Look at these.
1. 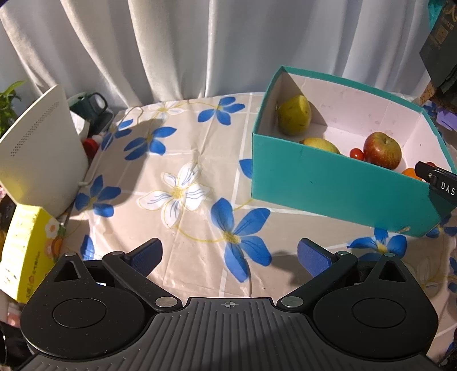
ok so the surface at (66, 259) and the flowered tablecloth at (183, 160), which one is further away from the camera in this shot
the flowered tablecloth at (183, 160)

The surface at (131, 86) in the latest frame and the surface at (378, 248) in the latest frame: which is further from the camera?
the surface at (131, 86) in the latest frame

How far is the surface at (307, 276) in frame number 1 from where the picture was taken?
220 mm

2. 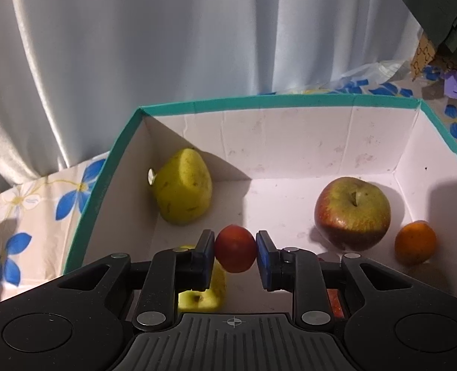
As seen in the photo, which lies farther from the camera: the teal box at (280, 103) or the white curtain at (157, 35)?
the white curtain

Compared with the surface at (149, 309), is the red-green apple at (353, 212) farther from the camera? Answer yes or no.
yes

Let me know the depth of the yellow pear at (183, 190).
252 mm

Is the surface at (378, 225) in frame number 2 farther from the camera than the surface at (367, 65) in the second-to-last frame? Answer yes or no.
no

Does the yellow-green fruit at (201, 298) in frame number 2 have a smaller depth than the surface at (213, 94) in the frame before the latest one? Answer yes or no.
yes

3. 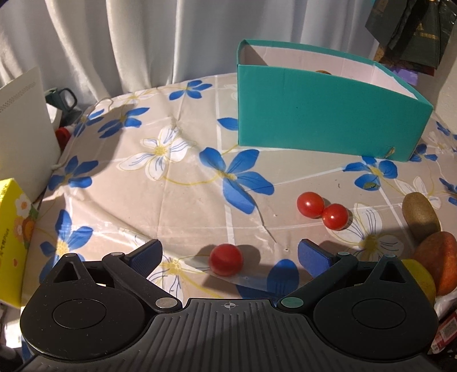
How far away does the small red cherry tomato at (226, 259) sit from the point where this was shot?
158 mm

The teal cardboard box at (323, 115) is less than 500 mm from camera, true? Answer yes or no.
yes

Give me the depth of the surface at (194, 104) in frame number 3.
370 mm

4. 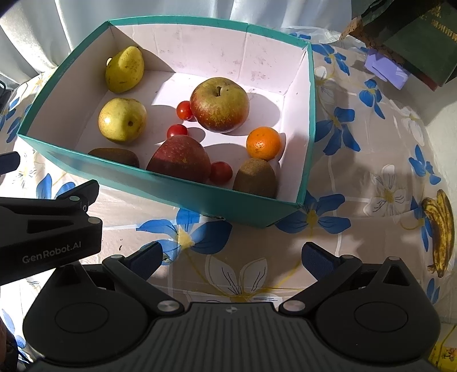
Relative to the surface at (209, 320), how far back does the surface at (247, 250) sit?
180 mm

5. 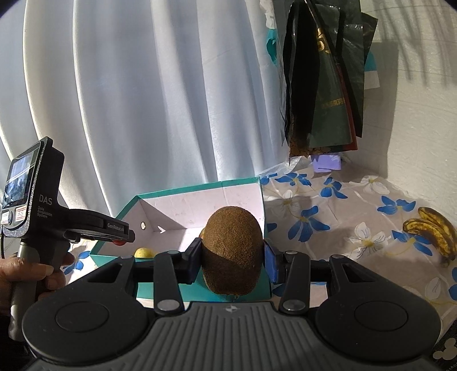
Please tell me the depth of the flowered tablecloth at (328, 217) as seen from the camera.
425 mm

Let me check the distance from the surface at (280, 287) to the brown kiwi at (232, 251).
239 mm

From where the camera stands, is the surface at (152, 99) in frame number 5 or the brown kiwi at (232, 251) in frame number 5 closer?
the brown kiwi at (232, 251) in frame number 5

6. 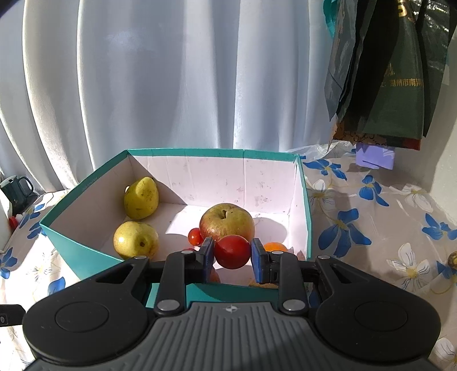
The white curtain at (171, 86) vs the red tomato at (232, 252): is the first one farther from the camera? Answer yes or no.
yes

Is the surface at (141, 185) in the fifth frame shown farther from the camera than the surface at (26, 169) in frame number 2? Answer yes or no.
yes

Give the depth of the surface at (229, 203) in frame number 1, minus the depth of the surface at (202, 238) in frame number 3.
95 mm

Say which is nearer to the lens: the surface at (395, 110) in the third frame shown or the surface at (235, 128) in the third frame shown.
the surface at (395, 110) in the third frame shown

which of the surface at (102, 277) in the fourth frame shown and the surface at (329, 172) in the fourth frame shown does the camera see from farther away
the surface at (329, 172) in the fourth frame shown

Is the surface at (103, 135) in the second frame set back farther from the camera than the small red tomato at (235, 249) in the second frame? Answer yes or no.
yes

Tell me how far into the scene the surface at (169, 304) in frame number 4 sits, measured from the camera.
57 mm

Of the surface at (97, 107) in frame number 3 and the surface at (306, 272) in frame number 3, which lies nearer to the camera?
the surface at (306, 272) in frame number 3

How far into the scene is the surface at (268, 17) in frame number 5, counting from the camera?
395 mm

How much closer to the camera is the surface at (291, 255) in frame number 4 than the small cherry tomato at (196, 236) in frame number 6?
53 mm

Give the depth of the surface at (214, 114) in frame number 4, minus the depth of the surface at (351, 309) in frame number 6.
171 mm

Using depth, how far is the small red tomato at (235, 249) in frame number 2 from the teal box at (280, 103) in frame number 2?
162 mm

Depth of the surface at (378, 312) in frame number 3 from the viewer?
46 mm

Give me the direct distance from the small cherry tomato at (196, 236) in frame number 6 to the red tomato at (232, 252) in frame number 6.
170 mm

